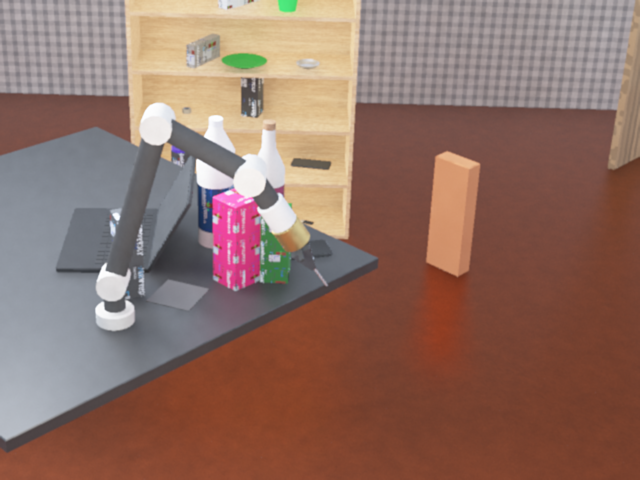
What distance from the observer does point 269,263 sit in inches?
99.98

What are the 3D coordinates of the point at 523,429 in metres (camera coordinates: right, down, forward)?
(0.604, 0.563, 3.392)

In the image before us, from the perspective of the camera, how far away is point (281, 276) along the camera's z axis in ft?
8.377

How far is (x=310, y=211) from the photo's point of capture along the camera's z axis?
4616 mm

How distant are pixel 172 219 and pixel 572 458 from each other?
1.433 metres

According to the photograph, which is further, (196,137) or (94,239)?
(94,239)

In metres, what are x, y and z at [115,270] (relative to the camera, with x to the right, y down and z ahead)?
(-0.414, 0.062, 2.310)

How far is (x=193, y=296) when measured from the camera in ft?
8.178

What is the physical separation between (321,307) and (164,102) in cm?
108.4

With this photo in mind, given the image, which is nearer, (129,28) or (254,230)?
(254,230)

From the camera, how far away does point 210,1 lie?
13.669 ft

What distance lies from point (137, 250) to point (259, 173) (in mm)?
418

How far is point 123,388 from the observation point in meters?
2.204

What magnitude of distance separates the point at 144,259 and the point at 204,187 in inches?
8.45

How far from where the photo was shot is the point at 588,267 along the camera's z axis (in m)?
4.306

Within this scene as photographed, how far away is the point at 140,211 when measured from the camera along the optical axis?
2254 mm

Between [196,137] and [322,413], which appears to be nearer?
[196,137]

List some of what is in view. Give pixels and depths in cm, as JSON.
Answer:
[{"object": "tile", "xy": [178, 295], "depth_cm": 249.4}]
